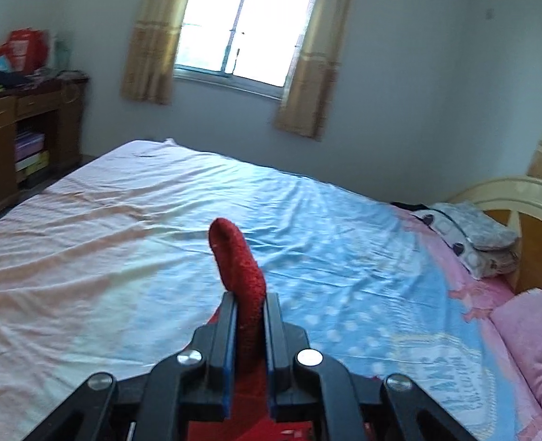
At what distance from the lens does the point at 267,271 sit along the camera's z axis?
0.63 m

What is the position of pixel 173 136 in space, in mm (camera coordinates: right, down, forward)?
(-722, -634, 2041)

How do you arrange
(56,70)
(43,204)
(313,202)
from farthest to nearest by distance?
1. (56,70)
2. (313,202)
3. (43,204)

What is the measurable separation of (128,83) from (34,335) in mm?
2000

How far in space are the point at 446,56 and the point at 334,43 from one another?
1009 mm

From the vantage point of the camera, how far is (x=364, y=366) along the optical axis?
0.45 m

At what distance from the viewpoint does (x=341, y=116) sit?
199.6 cm

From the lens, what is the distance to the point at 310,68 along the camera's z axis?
5.868 feet

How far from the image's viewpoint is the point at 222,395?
6.3cm

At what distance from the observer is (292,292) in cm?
59.1

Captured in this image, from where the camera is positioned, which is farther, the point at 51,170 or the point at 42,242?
the point at 51,170

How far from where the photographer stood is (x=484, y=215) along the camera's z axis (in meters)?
1.25

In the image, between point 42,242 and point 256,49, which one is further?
point 256,49

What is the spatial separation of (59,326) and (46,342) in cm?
3.7

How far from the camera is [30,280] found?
0.35 metres

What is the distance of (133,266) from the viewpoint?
50.2 cm

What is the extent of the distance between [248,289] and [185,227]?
0.61 meters

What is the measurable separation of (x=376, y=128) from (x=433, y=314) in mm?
1710

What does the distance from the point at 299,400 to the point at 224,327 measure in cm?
3.5

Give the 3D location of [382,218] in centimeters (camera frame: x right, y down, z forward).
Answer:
(48.1, -1.2, 119.8)

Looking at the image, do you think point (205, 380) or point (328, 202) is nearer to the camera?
point (205, 380)

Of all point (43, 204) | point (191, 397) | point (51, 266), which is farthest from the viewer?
point (43, 204)

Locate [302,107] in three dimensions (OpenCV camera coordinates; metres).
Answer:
(0.225, -0.770, 1.894)
